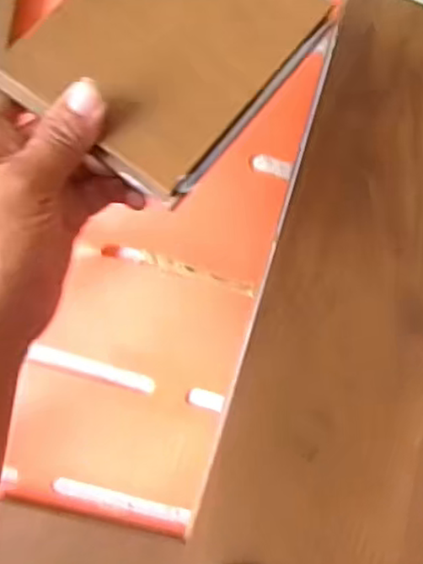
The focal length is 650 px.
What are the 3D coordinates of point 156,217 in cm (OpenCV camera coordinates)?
(-3.8, -4.8, 51.0)

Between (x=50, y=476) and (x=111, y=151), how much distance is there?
12.28 inches

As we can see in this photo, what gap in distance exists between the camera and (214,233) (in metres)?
0.514

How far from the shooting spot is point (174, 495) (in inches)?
21.48

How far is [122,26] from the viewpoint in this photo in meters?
0.361

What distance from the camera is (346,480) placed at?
0.511 metres

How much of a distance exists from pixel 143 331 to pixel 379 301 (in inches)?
7.34

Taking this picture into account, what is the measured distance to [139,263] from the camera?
522mm

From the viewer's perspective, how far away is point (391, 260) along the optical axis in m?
0.487

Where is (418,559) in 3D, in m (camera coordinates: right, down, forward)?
(0.170, 0.229, 0.509)

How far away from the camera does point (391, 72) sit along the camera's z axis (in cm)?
46.6

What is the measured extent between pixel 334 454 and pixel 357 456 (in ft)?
0.060

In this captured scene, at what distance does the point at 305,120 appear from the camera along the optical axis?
494 millimetres

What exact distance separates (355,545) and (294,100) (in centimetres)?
35.8

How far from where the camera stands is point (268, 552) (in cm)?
52.6

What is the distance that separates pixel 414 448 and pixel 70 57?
370mm

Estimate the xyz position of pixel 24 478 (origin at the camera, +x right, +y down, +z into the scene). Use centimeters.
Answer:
(-14.3, 15.7, 54.9)

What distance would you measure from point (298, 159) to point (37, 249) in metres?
0.229
